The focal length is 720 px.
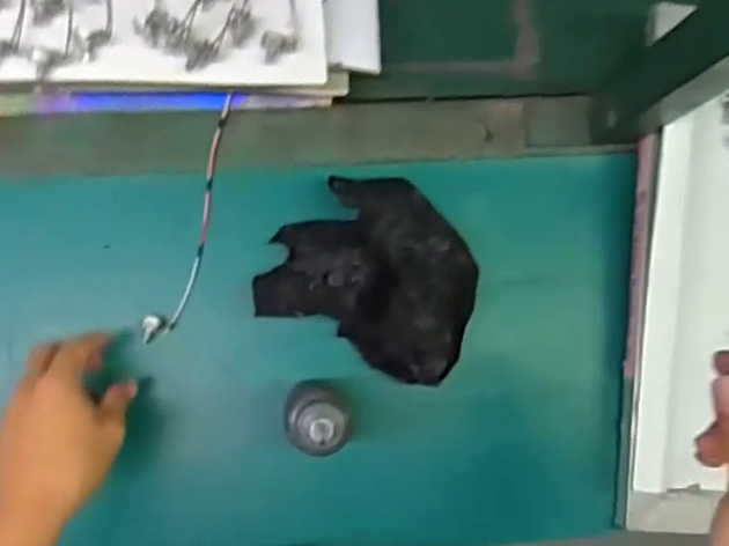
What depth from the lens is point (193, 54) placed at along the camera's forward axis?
482 mm

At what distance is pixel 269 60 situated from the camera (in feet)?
1.617

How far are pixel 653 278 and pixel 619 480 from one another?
0.525 feet

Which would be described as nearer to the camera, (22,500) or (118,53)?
(22,500)

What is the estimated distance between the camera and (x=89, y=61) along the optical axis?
480 mm

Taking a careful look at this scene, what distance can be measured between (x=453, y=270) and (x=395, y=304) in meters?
0.058

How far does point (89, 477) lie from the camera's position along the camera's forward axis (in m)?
0.424

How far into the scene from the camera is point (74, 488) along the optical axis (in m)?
0.414

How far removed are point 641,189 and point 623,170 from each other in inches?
1.03

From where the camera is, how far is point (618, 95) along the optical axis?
1.765ft

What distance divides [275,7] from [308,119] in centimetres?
9.7

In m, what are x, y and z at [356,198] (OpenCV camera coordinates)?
(-0.006, -0.056, 0.536)

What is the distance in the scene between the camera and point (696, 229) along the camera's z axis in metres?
0.567

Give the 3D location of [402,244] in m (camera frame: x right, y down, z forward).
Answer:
(0.028, -0.021, 0.541)

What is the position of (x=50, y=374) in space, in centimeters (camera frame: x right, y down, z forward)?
(-19.3, 6.2, 44.2)

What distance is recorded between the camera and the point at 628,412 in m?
0.561

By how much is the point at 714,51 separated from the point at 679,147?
5.72 inches

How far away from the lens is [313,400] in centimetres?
46.5

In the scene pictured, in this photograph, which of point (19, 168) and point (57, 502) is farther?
point (19, 168)

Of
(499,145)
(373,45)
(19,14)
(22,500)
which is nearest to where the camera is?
(22,500)

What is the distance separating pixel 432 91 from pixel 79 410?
352mm

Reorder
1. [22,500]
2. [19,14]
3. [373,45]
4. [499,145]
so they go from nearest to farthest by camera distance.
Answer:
[22,500] → [19,14] → [373,45] → [499,145]
